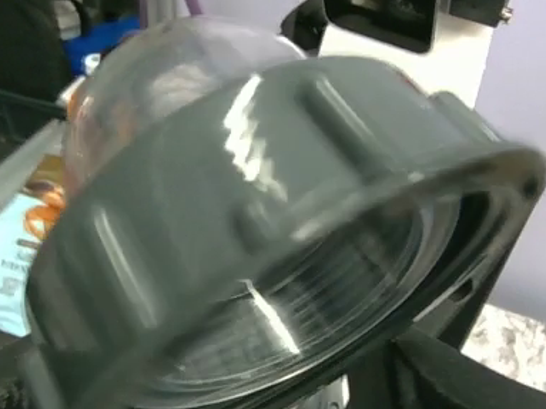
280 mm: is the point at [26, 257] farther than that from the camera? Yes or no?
yes
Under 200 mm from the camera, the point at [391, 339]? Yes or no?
yes
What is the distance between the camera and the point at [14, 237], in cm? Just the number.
72.2
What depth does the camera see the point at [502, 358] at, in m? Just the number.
0.692
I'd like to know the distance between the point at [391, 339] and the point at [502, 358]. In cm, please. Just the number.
67.0
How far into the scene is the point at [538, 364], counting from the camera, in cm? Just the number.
69.0
